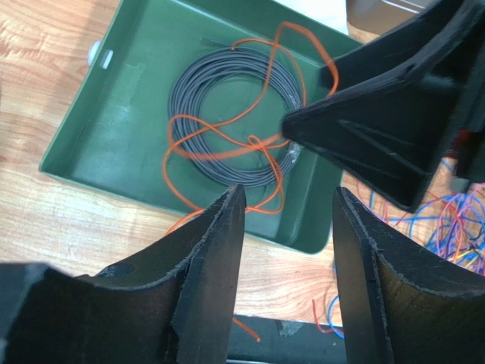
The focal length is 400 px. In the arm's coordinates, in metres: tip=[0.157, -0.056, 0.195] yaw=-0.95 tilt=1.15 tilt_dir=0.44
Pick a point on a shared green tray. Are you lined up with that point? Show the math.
Shared green tray: at (128, 99)
Where the gripper would land if lowered straight down: (205, 222)
Error right in the image ≈ -0.068 m
Error up in the image ≈ 0.096 m
Image right, in the arm's axes = (cos(yaw), sin(yaw)) = (cos(-0.95), sin(-0.95)) = (0.582, -0.813)
Image up, in the arm's axes = (-sin(yaw), cos(yaw)) = (0.813, 0.582)
Move = error right · image right + error up · image up = -0.068 · (0.582, -0.813) + 0.096 · (0.813, 0.582) = (0.038, 0.111) m
Goal = tip + move = (0.157, -0.056) + (0.038, 0.111) = (0.195, 0.055) m
Length of the move = √(0.038² + 0.111²) = 0.117 m
Lined up (within 0.02 m)? 0.117 ≥ 0.02, so no
